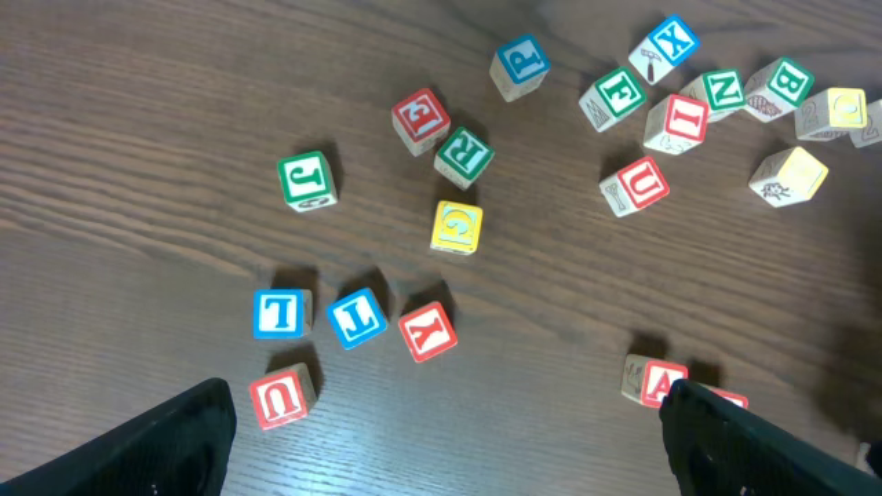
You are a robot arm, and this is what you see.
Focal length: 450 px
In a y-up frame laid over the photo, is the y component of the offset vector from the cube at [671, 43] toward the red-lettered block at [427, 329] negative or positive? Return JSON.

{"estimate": "negative"}

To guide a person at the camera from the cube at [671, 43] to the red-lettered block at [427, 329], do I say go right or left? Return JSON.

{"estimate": "left"}

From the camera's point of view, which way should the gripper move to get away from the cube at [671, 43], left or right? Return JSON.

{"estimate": "left"}

